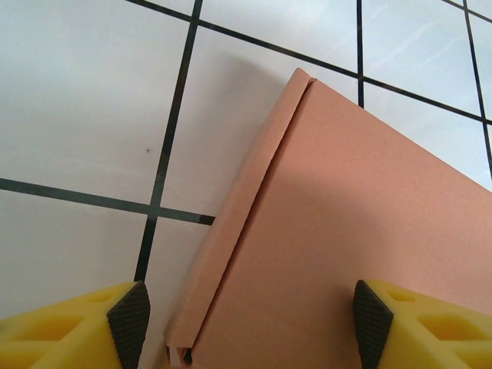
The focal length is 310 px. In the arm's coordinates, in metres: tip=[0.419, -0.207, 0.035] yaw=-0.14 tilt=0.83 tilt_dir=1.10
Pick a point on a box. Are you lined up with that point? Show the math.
Box: pixel (337, 203)
Going straight down, the gripper lands at: (249, 296)
Offset right in the picture ≈ 0.024 m
Offset up in the picture ≈ 0.028 m
Picture right, in the arm's axes = (cos(yaw), sin(yaw)) = (cos(-0.14), sin(-0.14)) = (0.990, -0.140)
Picture up, in the arm's axes = (-sin(yaw), cos(yaw)) = (0.140, 0.990)
Move = offset right × picture right + offset up × picture up = 0.024 × (0.990, -0.140) + 0.028 × (0.140, 0.990) = (0.028, 0.024) m
Target = tip + move = (0.419, -0.207) + (0.028, 0.024) = (0.447, -0.183) m
Length of the move = √(0.028² + 0.024²) = 0.037 m
Lined up (within 0.02 m)? 0.037 ≥ 0.02, so no
